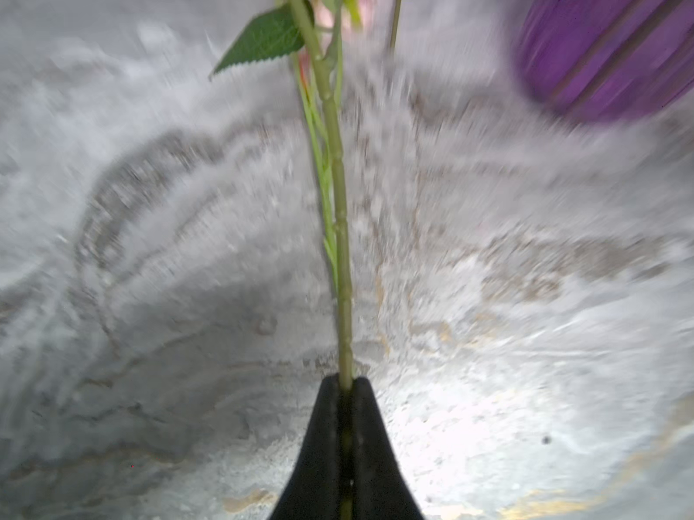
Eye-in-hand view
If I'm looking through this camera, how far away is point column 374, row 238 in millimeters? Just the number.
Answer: 199
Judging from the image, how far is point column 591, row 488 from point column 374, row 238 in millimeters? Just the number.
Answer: 182
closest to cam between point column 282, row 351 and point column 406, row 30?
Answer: point column 282, row 351
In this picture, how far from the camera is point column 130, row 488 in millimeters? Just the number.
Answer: 182
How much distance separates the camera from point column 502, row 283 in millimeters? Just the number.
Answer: 190
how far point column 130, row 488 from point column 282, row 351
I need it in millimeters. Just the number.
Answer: 113
